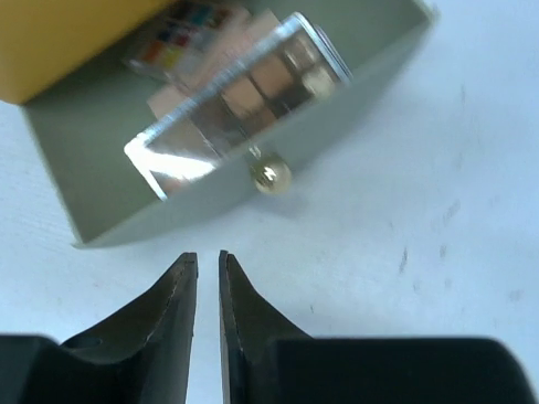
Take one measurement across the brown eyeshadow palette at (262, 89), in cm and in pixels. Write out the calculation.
Physical size ≈ 13.2 cm
Edges: (143, 176), (328, 43)
Size in pixels = √((328 − 143)² + (176 − 43)²) = 228 px
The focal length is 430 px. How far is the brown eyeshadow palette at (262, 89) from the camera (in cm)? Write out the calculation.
Distance = focal length × physical size / size in pixels = 430 × 13.2 / 228 = 24.9 cm
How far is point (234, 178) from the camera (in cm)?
25.0
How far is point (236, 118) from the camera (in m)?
0.259
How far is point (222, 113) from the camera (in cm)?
26.1
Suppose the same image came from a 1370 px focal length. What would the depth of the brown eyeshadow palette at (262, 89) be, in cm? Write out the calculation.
Distance = focal length × physical size / size in pixels = 1370 × 13.2 / 228 = 79.3 cm
